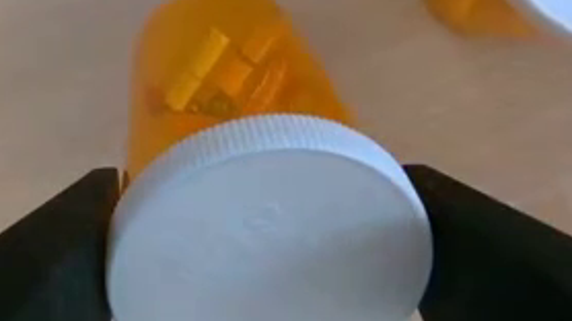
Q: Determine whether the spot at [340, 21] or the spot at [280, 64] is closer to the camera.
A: the spot at [280, 64]
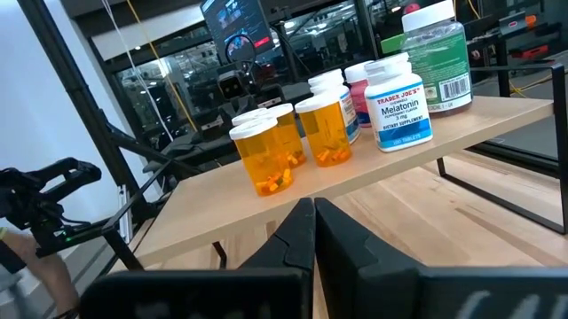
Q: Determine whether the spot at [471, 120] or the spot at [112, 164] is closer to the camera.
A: the spot at [471, 120]
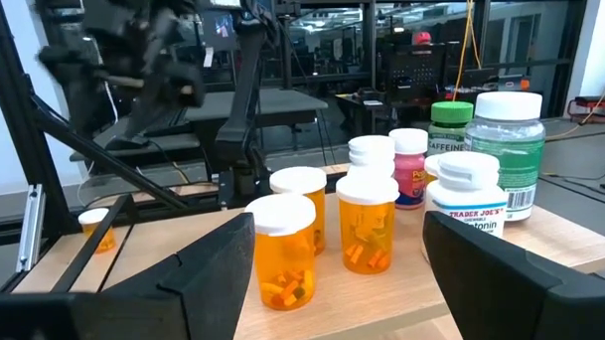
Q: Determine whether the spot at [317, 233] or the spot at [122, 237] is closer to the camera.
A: the spot at [317, 233]
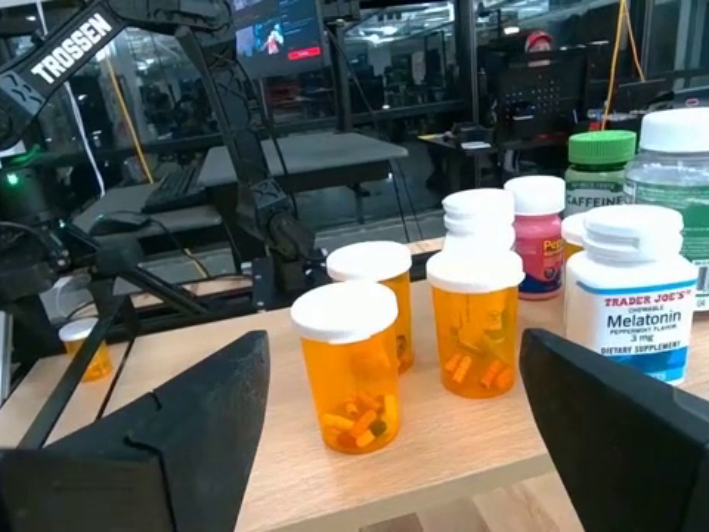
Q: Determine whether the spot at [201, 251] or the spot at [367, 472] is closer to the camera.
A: the spot at [367, 472]
